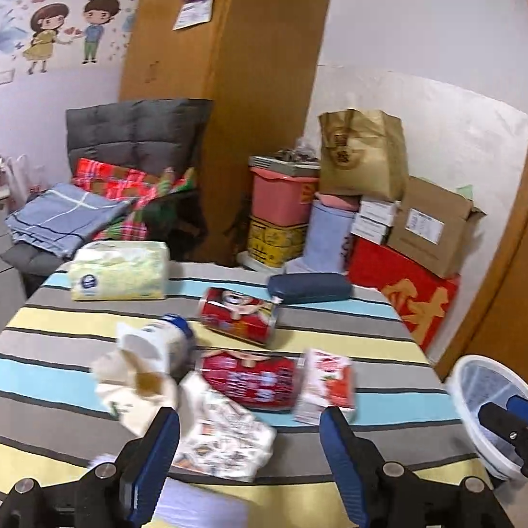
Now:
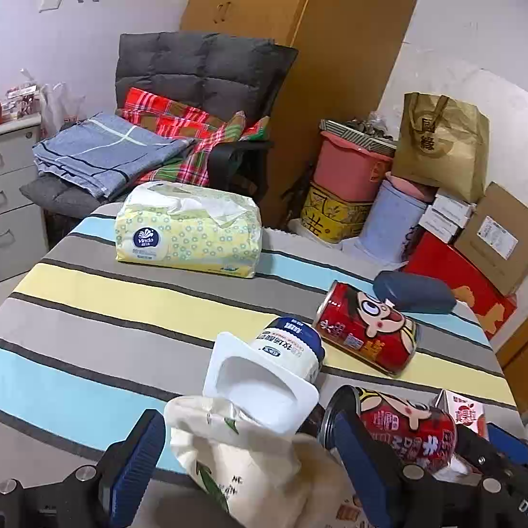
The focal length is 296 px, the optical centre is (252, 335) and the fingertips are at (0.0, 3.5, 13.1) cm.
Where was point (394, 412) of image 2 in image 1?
[230, 356]
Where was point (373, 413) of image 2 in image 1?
[211, 358]
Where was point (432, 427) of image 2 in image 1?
[269, 366]
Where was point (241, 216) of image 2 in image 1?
[148, 257]
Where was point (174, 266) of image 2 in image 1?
[110, 298]
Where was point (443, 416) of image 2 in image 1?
[285, 359]
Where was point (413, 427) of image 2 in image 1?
[249, 366]
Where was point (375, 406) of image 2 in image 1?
[215, 354]
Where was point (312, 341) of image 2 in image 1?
[181, 324]
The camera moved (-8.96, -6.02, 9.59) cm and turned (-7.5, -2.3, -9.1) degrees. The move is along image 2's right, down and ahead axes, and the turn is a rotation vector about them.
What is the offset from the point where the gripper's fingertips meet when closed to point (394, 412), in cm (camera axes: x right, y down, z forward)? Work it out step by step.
In image 1: (230, 356)
Lens distortion: too large to triangulate
Depth by eye ≈ 15.0 cm
Right of the camera ≈ 8.1 cm
Down from the camera ≈ 4.4 cm
From the fingertips = (right, down, depth) − fingertips = (8.1, 4.4, 15.0) − (0.0, 3.5, 13.1) = (8.1, 0.9, 1.9) cm
Is that point where the fingertips would close? no
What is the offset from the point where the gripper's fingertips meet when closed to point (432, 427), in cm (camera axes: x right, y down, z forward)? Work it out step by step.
In image 1: (269, 366)
Lens distortion: too large to triangulate
Depth by eye ≈ 14.8 cm
Right of the camera ≈ 10.9 cm
Down from the camera ≈ 5.6 cm
From the fingertips = (right, down, depth) − fingertips = (10.9, 5.6, 14.8) − (0.0, 3.5, 13.1) = (10.9, 2.1, 1.7) cm
Is that point where the fingertips would close? no
